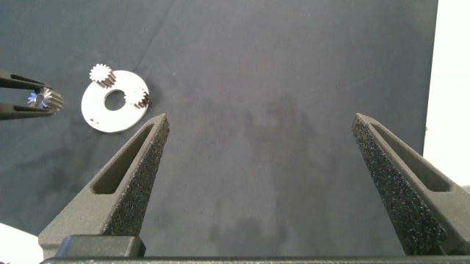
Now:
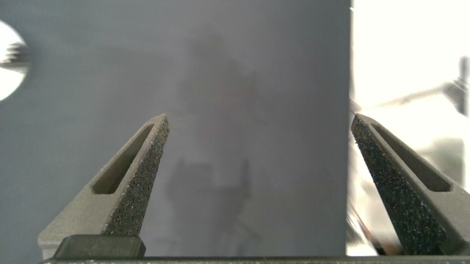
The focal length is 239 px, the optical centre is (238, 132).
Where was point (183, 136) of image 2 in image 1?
[242, 175]
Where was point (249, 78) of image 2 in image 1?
[304, 134]
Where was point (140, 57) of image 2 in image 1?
[219, 108]
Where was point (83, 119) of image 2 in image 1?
[169, 149]
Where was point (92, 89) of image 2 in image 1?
[180, 128]
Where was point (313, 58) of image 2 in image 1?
hidden
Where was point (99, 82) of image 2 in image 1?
[186, 123]
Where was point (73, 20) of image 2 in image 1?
[178, 79]
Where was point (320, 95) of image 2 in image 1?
hidden
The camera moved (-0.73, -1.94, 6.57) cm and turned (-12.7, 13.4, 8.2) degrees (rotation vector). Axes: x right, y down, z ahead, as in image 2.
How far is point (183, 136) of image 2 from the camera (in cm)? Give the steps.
In image 1: (242, 175)
Lens distortion: small
With the camera's turn undone = (242, 175) rotated by (12.7, -13.4, -8.2) degrees = (188, 125)
Shift in y = 125 - 136 = -11 px
Pixels from centre = 125 - 132 = -7 px
Depth = (focal length * move down - pixels from centre * move ahead) / shift = (239 * (-1.94) - (-7) * 6.57) / (-11) = (-463.66 - (-45.99)) / (-11) = -417.67 / (-11) = 38.0 cm
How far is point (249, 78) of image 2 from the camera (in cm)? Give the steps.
In image 1: (304, 134)
Lens distortion: small
With the camera's turn undone = (304, 134) rotated by (12.7, -13.4, -8.2) degrees = (243, 76)
Shift in x = 243 - 249 = -6 px, too small to triangulate
Estimated depth ≈ 41.0 cm
